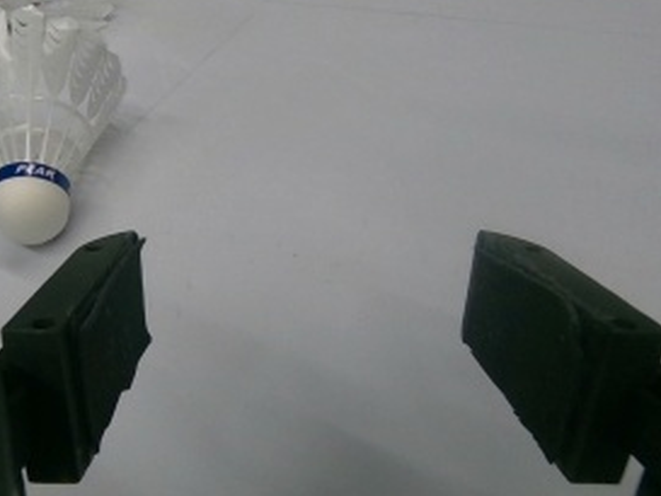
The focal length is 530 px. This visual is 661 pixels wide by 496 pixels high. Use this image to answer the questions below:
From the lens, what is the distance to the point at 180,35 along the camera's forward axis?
28.0 centimetres

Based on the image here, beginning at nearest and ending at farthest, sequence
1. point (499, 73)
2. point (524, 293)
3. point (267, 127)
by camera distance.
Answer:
point (524, 293) < point (267, 127) < point (499, 73)

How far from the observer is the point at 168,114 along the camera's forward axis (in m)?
0.23

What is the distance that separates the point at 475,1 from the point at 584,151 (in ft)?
0.43

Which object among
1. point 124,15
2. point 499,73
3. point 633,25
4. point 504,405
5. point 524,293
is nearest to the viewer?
point 524,293

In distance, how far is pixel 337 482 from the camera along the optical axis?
0.399 feet

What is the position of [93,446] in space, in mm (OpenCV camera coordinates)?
(-33, 28, 69)

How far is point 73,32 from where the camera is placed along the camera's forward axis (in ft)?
0.59

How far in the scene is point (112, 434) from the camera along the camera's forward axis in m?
0.13

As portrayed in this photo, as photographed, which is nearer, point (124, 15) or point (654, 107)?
point (654, 107)

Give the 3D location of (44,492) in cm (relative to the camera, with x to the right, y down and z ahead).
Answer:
(-6.9, 5.9, 11.8)

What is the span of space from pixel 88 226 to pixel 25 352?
0.425 ft

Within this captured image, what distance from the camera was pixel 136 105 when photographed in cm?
23.4

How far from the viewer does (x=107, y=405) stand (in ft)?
0.24

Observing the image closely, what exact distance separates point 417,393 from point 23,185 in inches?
5.36

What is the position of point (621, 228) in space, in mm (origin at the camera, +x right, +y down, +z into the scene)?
(89, -6, 176)

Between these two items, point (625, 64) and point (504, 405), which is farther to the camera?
point (625, 64)

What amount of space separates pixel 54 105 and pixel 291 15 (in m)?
0.16

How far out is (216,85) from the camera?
24.3 centimetres

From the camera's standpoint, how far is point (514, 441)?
0.13 meters

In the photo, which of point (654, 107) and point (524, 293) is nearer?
point (524, 293)

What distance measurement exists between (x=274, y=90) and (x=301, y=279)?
0.11m

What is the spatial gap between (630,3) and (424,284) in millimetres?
215
